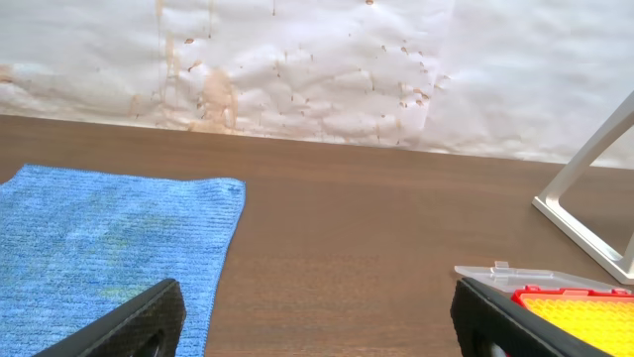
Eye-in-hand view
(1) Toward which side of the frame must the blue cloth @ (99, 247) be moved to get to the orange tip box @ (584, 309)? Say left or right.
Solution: right
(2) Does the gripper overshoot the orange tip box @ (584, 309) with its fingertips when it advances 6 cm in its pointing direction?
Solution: no
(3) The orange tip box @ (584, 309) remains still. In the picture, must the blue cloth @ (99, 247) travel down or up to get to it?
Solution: down
